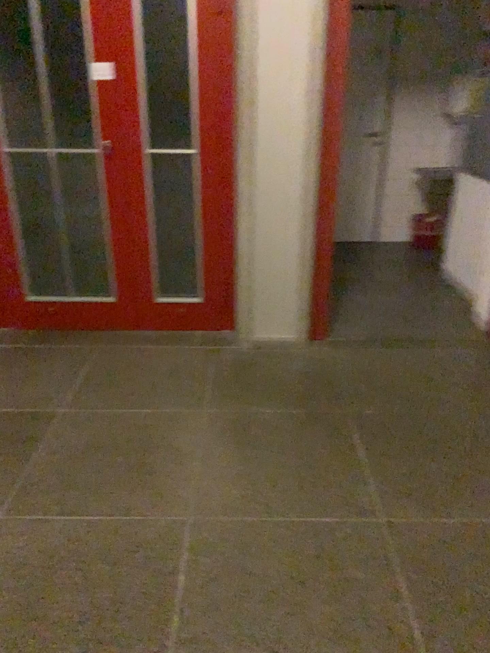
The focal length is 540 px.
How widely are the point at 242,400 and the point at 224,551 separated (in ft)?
3.06

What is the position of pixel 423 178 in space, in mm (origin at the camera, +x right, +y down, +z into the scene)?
(1501, -1177, 4520)

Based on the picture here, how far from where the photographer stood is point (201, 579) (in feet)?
5.42

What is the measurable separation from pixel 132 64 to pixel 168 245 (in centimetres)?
98

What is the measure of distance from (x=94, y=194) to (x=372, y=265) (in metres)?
2.50

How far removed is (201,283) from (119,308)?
530mm

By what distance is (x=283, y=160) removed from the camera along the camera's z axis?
109 inches

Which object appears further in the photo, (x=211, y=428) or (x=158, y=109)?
(x=158, y=109)

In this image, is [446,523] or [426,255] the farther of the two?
[426,255]

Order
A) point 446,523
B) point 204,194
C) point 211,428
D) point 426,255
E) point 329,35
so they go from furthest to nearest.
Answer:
point 426,255
point 204,194
point 329,35
point 211,428
point 446,523

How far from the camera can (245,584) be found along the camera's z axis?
1.63m

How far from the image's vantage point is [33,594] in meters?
1.60

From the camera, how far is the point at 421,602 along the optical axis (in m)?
1.57

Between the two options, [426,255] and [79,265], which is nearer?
[79,265]

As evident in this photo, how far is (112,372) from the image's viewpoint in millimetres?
2846

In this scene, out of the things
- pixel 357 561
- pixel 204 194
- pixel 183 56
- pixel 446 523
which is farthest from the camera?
pixel 204 194

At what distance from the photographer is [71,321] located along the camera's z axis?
3340 millimetres

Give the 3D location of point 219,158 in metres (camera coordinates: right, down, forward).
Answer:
(-0.13, -0.88, 2.96)

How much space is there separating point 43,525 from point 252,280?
1655mm

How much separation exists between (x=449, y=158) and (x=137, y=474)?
3.53 metres

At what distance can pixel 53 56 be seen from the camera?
9.23ft

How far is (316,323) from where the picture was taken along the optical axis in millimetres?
3221

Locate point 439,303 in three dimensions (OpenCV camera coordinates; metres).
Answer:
(1.35, -0.11, 3.74)
